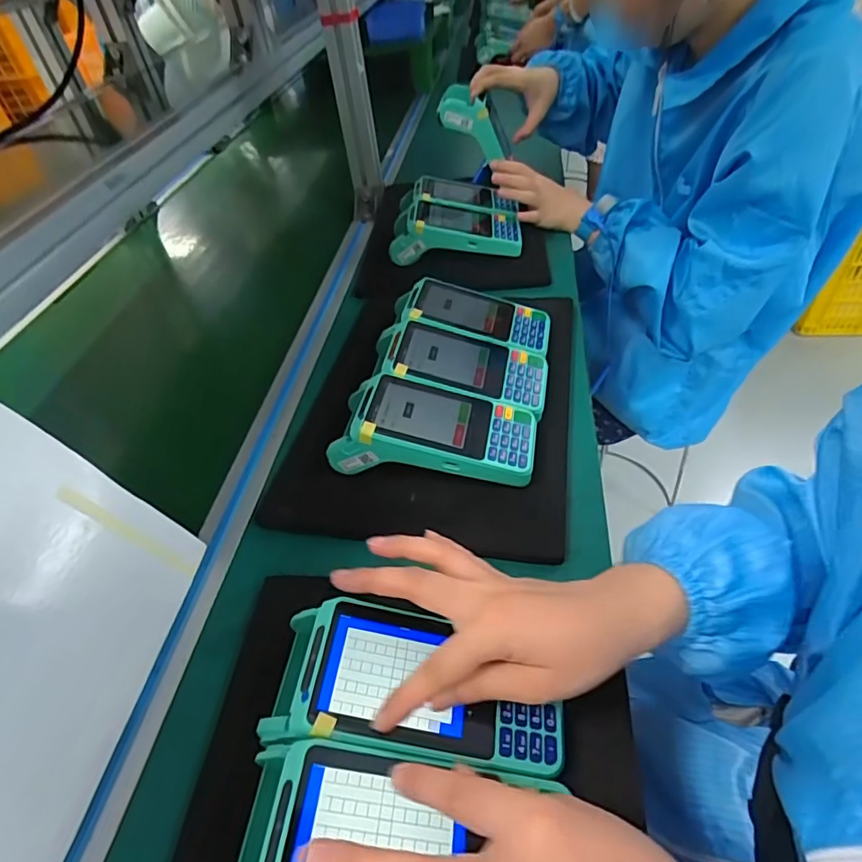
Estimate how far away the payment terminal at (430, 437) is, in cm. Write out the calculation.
Endpoints: (328, 446), (534, 462)
Physical span ≈ 17.7 cm
Span in pixels = √((534 − 328)² + (462 − 446)²) = 207 px
Focal length ≈ 530 px
Distance = focal length × physical span ÷ span in pixels = 530 × 17.7 ÷ 207 = 45.3 cm
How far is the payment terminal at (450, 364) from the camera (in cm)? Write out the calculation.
Endpoints: (378, 340), (546, 389)
Physical span ≈ 16.9 cm
Span in pixels = √((546 − 378)² + (389 − 340)²) = 175 px
Distance = focal length × physical span ÷ span in pixels = 530 × 16.9 ÷ 175 = 51.2 cm
